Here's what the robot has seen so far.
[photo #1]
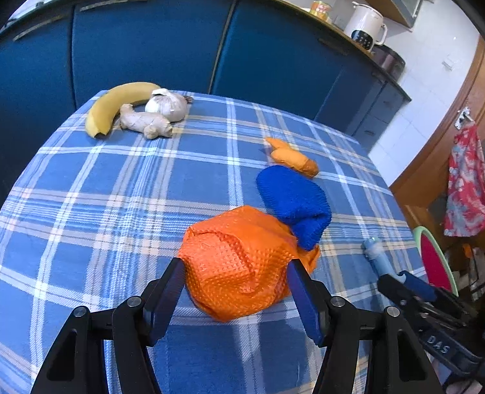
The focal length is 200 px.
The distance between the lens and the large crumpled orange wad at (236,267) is 0.10m.
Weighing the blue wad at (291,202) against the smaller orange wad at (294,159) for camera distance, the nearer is the blue wad.
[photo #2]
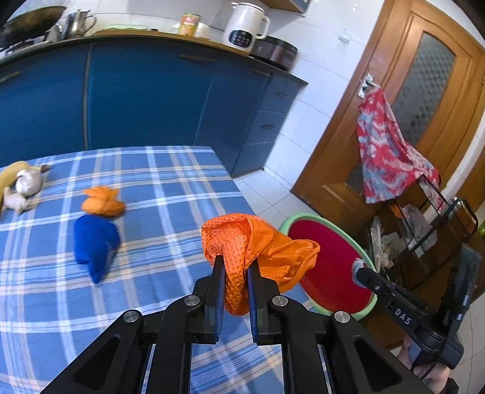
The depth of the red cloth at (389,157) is 0.79m.
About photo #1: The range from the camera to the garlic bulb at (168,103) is 0.21m.
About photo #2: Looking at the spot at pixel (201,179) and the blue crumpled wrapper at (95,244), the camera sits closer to the blue crumpled wrapper at (95,244).
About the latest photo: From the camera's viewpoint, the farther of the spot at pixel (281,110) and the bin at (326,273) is the spot at pixel (281,110).
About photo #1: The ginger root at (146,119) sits 0.19m from the camera.
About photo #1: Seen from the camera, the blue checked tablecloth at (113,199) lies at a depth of 0.14m.
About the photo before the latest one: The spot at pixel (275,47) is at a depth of 0.45m.
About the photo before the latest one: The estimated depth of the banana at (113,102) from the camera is 0.19m.
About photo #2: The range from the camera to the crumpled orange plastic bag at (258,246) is 0.11m.
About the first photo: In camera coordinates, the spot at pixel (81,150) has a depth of 0.16m.
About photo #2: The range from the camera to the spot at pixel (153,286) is 0.19m.
